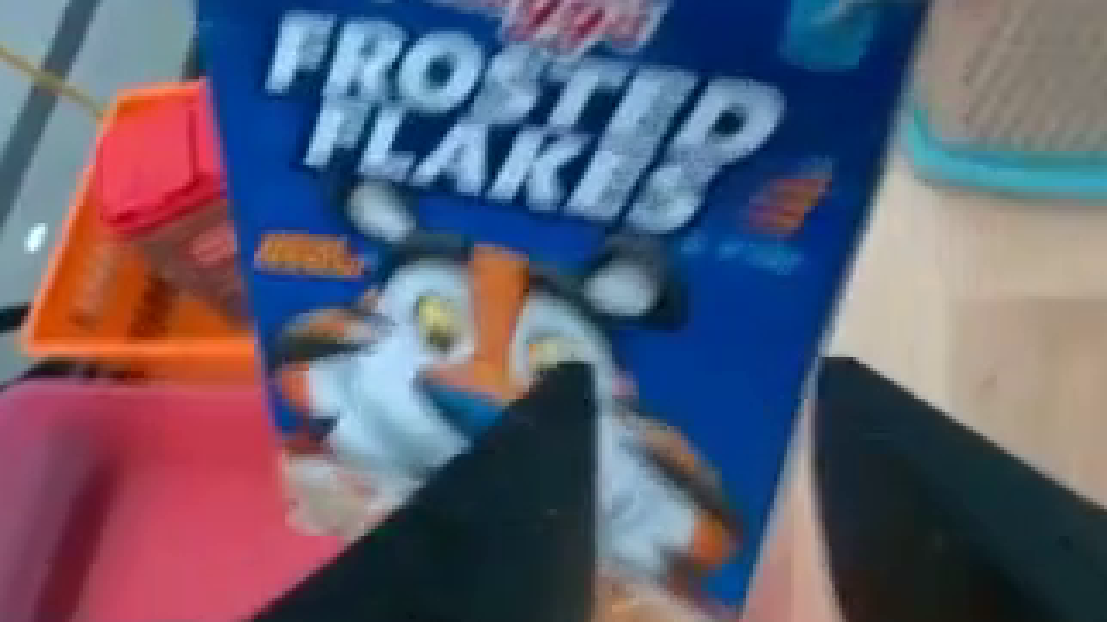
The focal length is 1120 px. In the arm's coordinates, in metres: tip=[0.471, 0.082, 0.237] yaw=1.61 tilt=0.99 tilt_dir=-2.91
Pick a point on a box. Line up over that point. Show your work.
Box: at (555, 194)
Going straight down, the gripper lands at: (751, 501)
Gap right in the picture ≈ -0.013 m
Gap up in the picture ≈ 0.022 m
Picture right, in the arm's axes = (cos(yaw), sin(yaw)) = (cos(1.61), sin(1.61)) = (-0.039, 0.999)
Picture up, in the arm's axes = (-sin(yaw), cos(yaw)) = (-0.999, -0.039)
Move = gap right × picture right + gap up × picture up = -0.013 × (-0.039, 0.999) + 0.022 × (-0.999, -0.039) = (-0.021, -0.014) m
Goal = tip + move = (0.471, 0.082) + (-0.021, -0.014) = (0.450, 0.068) m
Distance to move = √((-0.021)² + (-0.014)²) = 0.025 m
Lined up already (within 0.02 m)? 0.025 ≥ 0.02, so no
